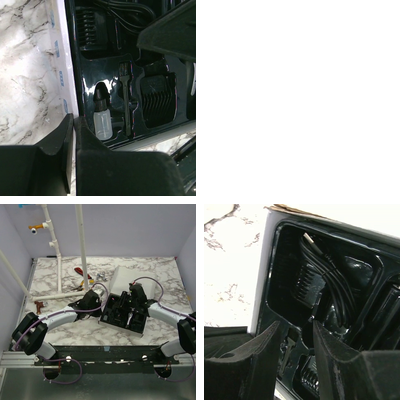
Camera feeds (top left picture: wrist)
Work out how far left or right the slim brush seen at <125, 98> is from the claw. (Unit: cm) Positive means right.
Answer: +5.3
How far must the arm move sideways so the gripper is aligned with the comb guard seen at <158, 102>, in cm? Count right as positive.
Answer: +9.7
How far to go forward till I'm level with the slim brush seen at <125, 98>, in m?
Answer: 0.029
